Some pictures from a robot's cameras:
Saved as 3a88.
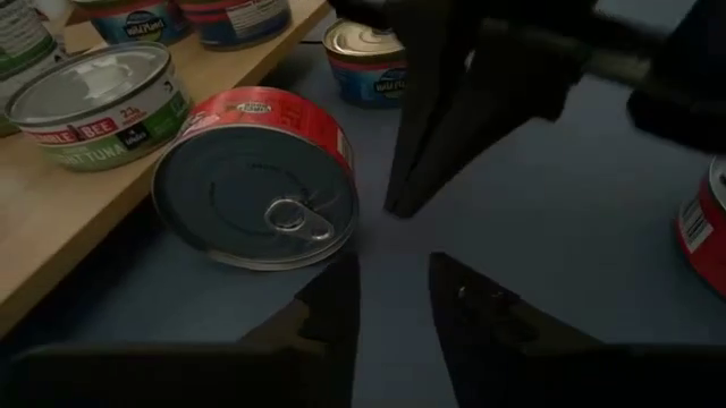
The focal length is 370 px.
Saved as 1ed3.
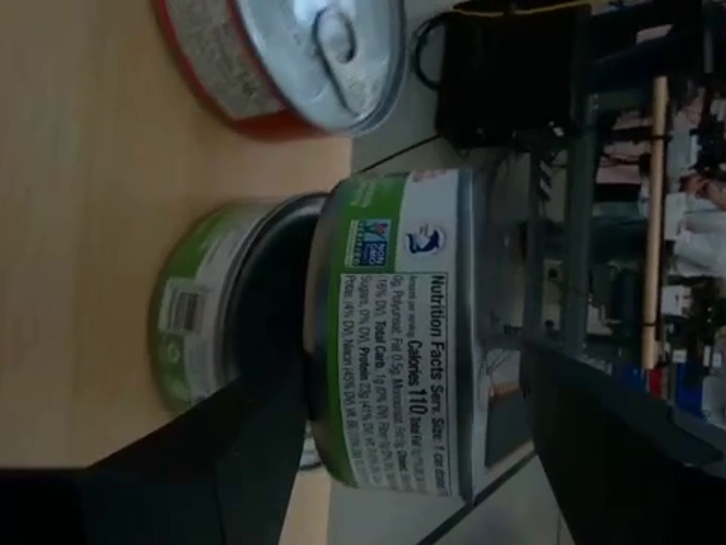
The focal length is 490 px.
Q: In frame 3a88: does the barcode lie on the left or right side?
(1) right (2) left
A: (1)
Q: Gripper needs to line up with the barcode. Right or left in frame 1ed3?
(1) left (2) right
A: (1)
